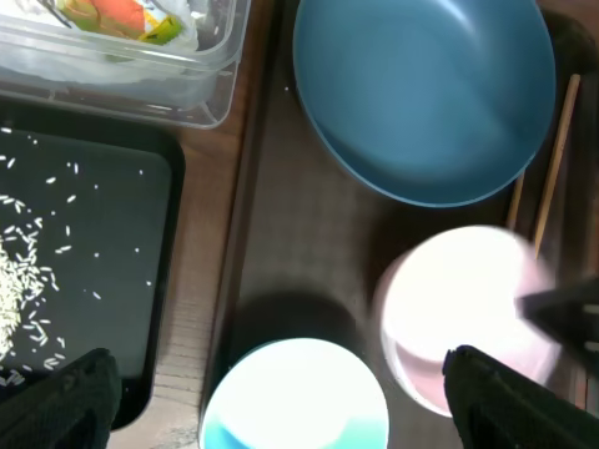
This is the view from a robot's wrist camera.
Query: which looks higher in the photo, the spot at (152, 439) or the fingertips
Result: the fingertips
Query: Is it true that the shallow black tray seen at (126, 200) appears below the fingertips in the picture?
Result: no
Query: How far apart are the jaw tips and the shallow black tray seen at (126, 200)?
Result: 9 in
